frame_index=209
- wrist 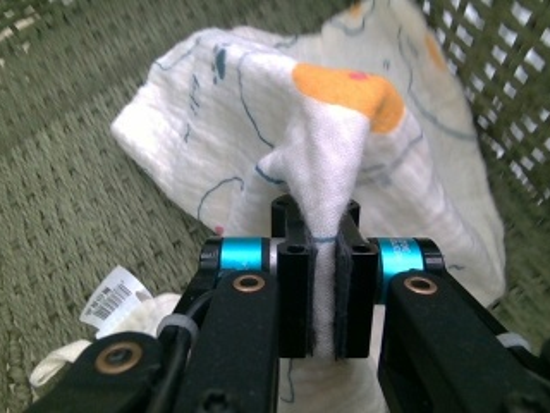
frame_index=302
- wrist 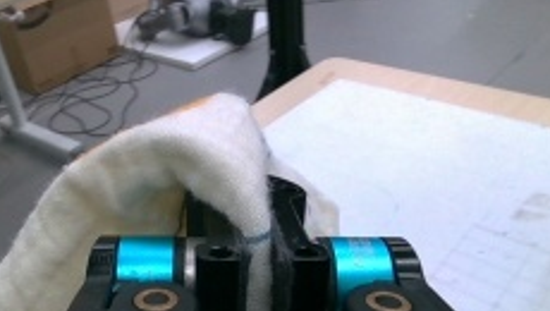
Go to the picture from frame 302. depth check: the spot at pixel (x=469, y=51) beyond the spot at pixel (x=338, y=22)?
no
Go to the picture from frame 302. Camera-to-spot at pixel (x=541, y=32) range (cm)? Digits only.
249.3
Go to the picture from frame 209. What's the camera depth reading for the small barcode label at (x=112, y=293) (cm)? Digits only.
18.2
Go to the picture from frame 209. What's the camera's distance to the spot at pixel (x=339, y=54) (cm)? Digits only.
19.1
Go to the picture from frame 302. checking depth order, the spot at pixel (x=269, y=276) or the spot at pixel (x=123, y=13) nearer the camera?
spot at pixel (x=269, y=276)
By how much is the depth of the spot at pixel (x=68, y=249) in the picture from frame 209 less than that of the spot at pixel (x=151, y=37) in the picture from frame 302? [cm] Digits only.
250.2
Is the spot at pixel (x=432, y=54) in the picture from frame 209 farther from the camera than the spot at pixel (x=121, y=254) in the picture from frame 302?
yes
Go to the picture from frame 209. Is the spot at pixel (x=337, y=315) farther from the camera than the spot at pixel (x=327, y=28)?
no
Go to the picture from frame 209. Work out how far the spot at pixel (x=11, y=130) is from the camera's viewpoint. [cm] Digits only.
22.9
